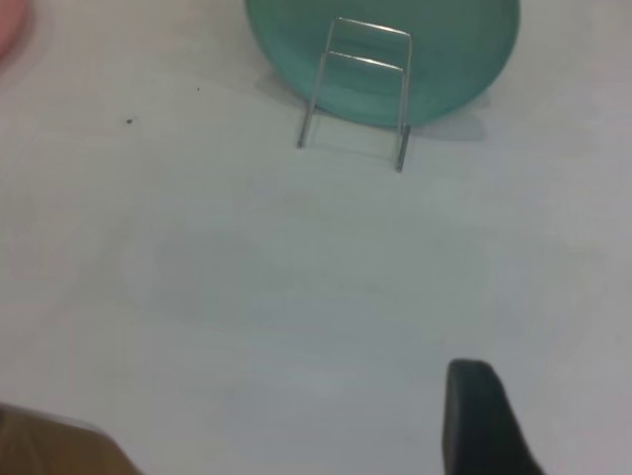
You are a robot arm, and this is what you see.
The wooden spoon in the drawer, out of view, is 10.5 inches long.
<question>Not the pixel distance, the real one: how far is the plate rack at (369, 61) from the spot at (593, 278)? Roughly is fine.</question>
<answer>Approximately 241 mm.</answer>
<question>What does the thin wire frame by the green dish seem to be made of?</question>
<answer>Metal</answer>
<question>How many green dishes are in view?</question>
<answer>One</answer>
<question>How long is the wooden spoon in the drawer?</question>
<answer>10.5 inches</answer>
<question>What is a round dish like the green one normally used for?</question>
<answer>Serving or holding food</answer>
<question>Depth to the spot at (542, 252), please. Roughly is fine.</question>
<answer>Approximately 494 mm.</answer>
